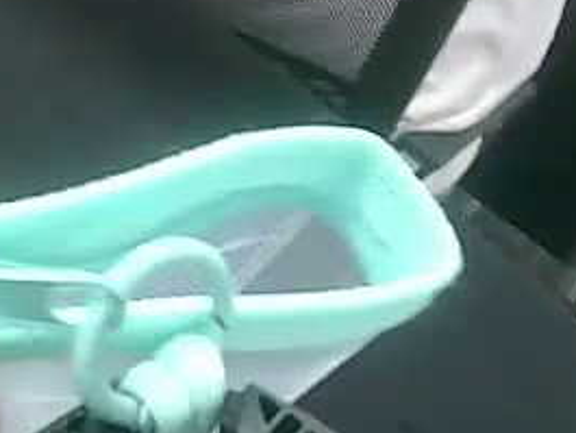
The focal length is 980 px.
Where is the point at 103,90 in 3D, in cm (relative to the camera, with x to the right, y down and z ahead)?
(-8.9, -6.1, 47.4)

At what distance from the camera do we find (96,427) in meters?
0.118

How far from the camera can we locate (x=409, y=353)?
1.426ft

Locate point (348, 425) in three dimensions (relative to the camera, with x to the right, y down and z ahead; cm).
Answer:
(2.4, 8.4, 39.4)

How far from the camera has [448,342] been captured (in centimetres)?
45.1

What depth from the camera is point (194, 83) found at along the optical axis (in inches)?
19.86

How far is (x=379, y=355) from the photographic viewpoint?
1.400ft

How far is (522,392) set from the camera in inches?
17.67

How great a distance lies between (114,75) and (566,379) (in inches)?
10.20

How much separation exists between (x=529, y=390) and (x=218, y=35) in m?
0.246

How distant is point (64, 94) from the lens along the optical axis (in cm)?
45.9

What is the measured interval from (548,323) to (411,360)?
0.301 feet

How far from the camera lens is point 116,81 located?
1.579 ft

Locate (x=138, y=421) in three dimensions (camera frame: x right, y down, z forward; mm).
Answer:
(-19, 26, 121)

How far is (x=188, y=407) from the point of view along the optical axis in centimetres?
12.4
